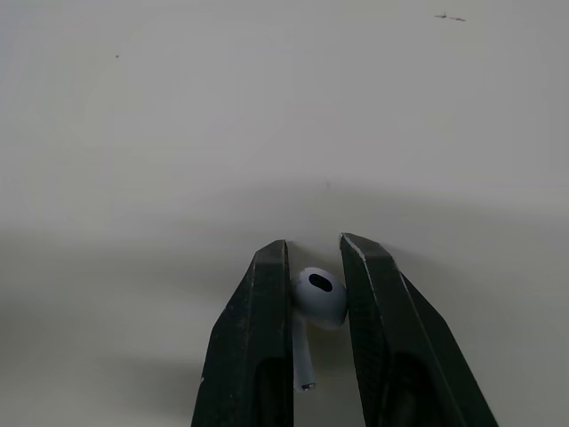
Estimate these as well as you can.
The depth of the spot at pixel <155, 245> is 11.1 cm.
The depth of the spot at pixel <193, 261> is 10.9 cm.
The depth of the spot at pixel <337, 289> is 8.7 cm.
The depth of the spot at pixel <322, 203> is 11.6 cm.
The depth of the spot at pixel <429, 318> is 6.6 cm.
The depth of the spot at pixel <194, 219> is 11.4 cm.
